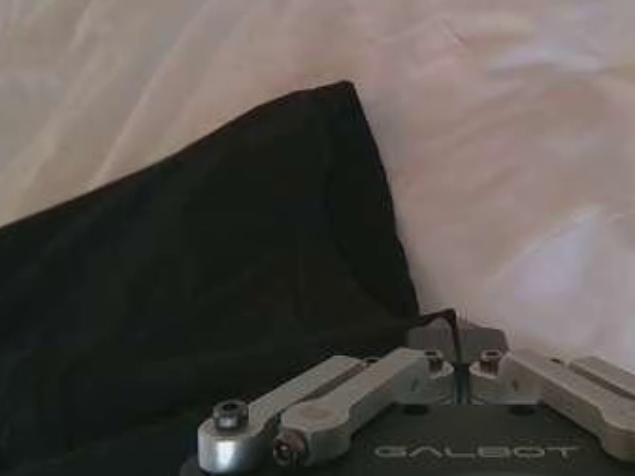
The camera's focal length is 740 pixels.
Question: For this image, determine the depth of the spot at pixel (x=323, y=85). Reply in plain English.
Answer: It's roughly 42.9 centimeters from the lens.

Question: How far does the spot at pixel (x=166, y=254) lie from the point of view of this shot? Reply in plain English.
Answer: 41.1 centimeters.

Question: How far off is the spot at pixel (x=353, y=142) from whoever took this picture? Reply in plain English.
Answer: Estimated at 41.3 centimeters.

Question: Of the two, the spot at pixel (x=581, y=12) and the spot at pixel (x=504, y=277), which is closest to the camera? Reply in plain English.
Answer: The spot at pixel (x=504, y=277) is closer to the camera.

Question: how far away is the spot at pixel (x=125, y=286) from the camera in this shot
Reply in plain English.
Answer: 41.3 centimeters or so.

